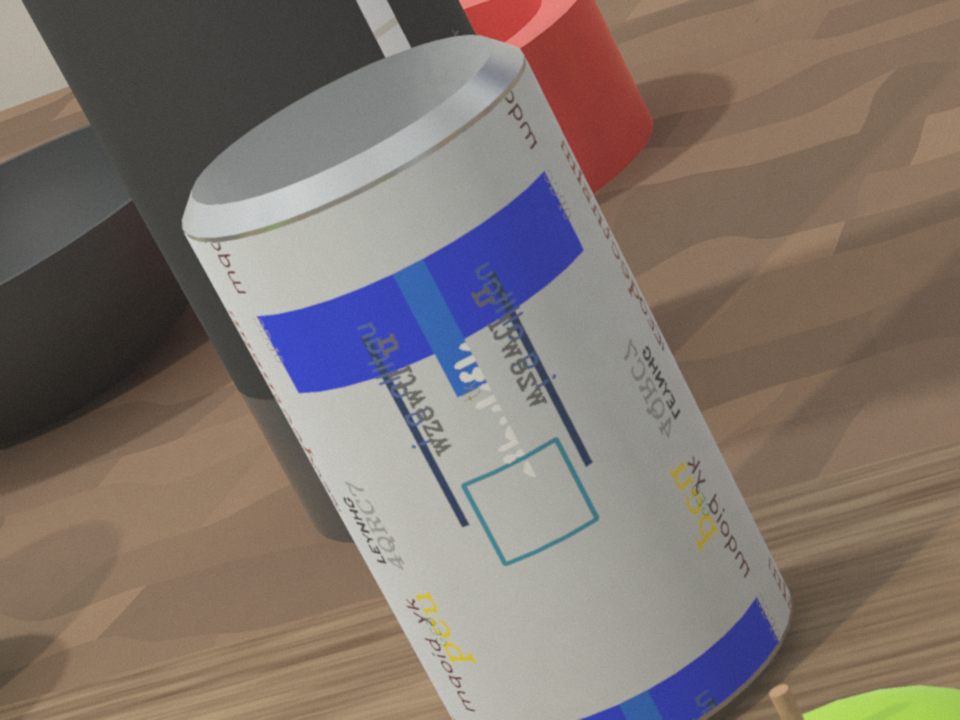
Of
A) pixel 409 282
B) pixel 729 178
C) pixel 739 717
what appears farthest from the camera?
pixel 729 178

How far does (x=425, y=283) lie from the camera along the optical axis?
0.455 metres

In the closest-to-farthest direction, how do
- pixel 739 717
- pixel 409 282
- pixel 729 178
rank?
pixel 409 282, pixel 739 717, pixel 729 178

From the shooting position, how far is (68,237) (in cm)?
93.3

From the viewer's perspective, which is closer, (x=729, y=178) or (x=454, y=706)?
(x=454, y=706)

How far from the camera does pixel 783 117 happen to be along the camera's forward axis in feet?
2.563

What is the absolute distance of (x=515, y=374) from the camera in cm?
46.3

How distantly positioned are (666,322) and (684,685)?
0.208 m

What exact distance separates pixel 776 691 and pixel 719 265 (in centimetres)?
37.3

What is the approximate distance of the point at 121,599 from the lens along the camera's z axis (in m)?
0.685

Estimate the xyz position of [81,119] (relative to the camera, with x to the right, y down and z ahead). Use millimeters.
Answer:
(-178, -107, 1241)

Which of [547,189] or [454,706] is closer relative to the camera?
[547,189]

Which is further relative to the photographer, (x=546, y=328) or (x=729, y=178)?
(x=729, y=178)

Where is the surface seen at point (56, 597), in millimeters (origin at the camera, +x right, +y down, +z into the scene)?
(-108, 60, 708)

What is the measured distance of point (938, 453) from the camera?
54.7 cm

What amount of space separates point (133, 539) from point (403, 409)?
270 mm

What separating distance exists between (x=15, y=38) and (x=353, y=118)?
88.0 centimetres

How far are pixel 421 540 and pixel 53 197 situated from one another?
48.6 centimetres

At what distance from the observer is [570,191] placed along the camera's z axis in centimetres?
47.2

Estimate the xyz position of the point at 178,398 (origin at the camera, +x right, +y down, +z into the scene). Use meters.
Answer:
(-0.088, 0.011, 0.809)

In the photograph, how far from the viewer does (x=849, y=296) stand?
64.2 cm

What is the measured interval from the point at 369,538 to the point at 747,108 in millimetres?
348

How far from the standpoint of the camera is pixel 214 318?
2.078 feet
